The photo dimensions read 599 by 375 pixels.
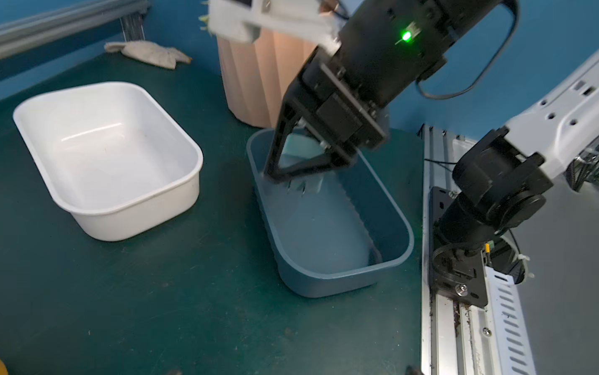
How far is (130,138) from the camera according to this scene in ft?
1.43

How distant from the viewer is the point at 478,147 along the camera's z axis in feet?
1.12

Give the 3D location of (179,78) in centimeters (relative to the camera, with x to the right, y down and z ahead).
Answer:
(-24.4, -20.3, 57.7)

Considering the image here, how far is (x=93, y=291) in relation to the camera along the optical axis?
0.28 meters

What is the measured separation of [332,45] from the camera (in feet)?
0.59

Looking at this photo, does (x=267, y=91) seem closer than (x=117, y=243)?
No

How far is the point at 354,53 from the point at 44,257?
356mm

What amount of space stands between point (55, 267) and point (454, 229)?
1.528 ft

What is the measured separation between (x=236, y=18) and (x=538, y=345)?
442mm

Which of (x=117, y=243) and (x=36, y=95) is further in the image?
(x=36, y=95)

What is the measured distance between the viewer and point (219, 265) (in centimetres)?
31.8

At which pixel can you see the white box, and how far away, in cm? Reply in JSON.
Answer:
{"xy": [140, 209], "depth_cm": 30.2}

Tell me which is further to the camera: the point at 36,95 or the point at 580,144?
the point at 36,95

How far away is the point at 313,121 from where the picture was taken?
0.638 feet

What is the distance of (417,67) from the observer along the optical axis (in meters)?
0.17

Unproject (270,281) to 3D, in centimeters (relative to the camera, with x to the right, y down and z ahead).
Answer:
(-3.4, 10.2, 31.7)

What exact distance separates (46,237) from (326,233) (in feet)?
1.06

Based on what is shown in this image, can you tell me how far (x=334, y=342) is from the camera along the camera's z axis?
28.3 centimetres
